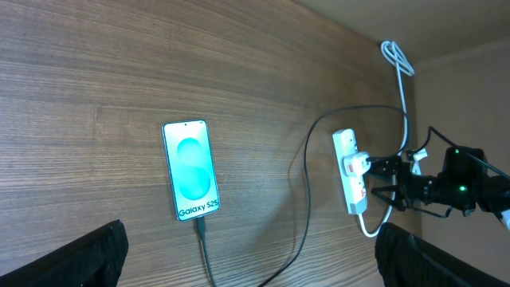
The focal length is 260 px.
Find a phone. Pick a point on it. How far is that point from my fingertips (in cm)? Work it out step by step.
Where the fingertips would meet: at (253, 235), depth: about 9.5 cm
Phone: at (188, 151), depth: about 38.5 cm
Forward = object depth - fingertip depth = 38.5 - 9.5 = 29.0 cm
Right of the fingertips: about -9.9 cm
Down from the fingertips: about -2.3 cm
Straight-line distance = sqrt(forward^2 + right^2 + down^2) = sqrt(29.0^2 + (-9.9)^2 + (-2.3)^2) = 30.7 cm
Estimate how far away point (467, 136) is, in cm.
76.4
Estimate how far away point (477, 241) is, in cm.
74.3
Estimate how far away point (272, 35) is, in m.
0.51
